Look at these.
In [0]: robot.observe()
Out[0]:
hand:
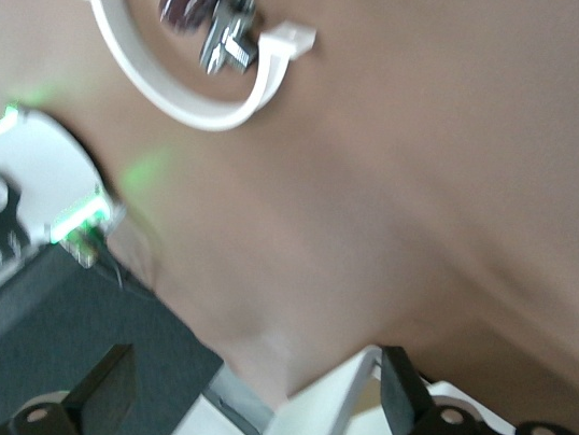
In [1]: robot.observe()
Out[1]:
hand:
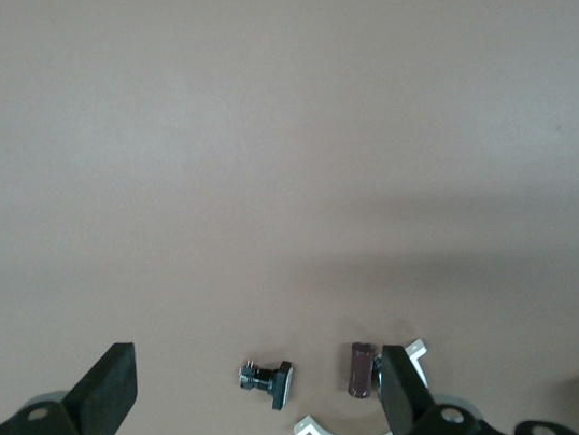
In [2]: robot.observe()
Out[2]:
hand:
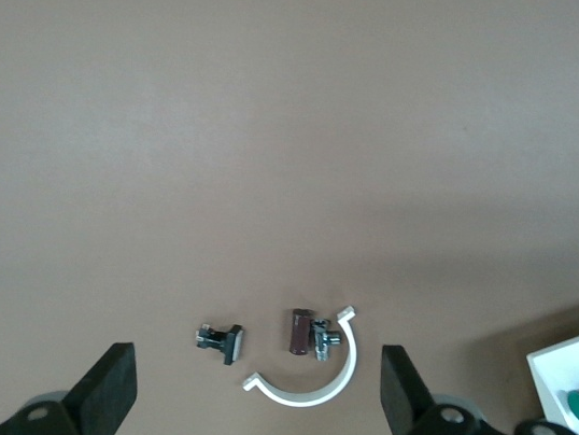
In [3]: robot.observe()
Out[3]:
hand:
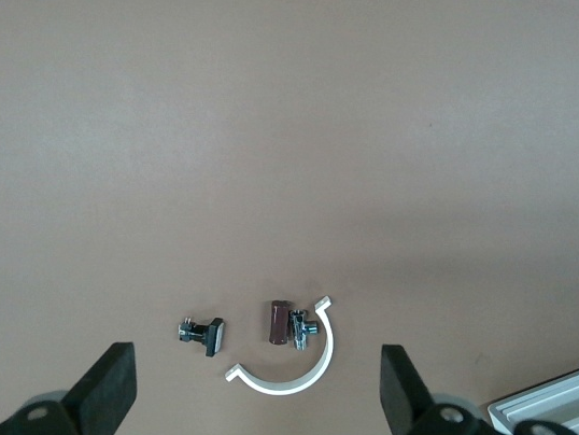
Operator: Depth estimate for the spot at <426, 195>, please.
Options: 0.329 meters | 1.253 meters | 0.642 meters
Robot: 0.642 meters
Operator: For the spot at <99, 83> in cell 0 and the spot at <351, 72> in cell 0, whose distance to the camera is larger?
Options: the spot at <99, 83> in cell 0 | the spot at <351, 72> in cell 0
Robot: the spot at <99, 83> in cell 0
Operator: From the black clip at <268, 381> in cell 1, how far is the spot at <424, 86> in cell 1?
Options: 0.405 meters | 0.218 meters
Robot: 0.405 meters
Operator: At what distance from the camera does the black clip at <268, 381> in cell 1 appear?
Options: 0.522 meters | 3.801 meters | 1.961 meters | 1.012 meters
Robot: 0.522 meters
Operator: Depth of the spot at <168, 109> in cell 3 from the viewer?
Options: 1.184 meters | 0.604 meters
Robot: 0.604 meters
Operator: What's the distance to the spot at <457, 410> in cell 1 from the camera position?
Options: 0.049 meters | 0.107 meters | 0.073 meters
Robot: 0.107 meters
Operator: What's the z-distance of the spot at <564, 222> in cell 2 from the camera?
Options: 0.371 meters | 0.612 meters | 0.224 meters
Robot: 0.612 meters
